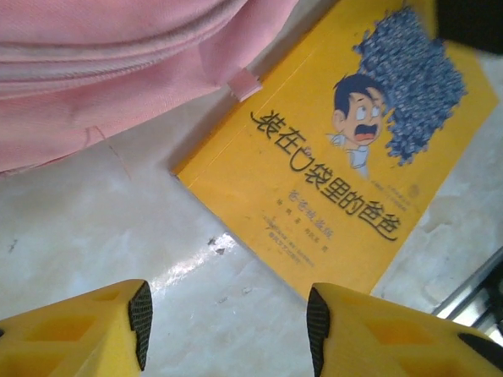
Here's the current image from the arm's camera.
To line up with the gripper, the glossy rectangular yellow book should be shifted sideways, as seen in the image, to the left.
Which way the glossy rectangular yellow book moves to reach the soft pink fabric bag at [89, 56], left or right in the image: left.
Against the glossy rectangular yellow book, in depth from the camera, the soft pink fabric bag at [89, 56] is closer.
